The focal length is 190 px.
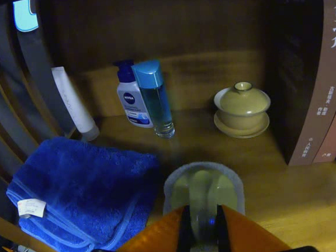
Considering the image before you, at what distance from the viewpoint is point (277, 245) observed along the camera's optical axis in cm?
6.6

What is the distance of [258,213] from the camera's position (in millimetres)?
171

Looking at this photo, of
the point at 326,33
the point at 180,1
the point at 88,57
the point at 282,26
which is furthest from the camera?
the point at 88,57

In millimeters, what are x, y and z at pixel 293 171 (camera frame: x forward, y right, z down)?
(199, 156, 67)

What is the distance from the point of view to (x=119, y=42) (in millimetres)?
288

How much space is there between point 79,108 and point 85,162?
0.14m

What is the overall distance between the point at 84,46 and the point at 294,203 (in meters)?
0.42

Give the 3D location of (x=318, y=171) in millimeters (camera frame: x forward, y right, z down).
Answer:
(185, 191, 69)

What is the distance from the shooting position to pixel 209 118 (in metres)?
0.32

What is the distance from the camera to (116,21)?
26.1 centimetres

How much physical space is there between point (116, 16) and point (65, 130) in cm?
24.9

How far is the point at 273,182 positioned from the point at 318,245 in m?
0.11

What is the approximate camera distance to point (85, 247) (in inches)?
5.64

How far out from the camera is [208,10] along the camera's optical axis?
22.9 cm

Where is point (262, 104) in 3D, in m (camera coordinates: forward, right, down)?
(0.232, 0.125, -0.034)

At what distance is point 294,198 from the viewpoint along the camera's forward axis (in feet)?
0.56

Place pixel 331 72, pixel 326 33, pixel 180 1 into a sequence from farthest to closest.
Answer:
pixel 180 1, pixel 331 72, pixel 326 33

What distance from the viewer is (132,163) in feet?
0.67

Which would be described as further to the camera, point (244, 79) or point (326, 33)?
point (244, 79)

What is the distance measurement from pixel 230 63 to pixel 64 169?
295mm

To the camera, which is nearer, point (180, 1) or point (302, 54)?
point (302, 54)

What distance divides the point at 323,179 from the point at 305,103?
0.396 ft

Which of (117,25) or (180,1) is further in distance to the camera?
(117,25)
